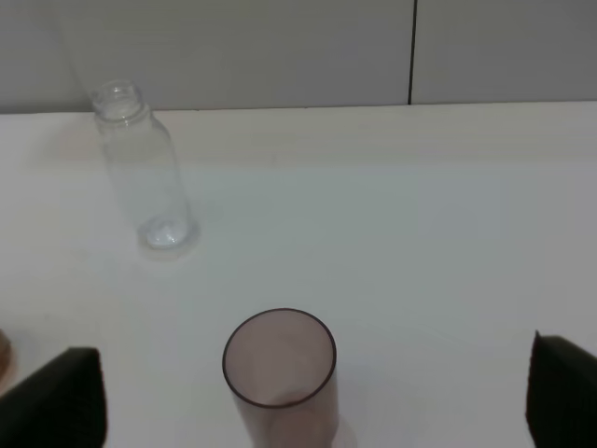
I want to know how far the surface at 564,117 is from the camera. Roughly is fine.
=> About 67 cm
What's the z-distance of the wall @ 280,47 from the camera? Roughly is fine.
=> About 69 cm
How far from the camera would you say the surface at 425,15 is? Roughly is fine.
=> About 65 cm
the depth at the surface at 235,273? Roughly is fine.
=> About 52 cm
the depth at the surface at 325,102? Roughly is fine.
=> About 74 cm
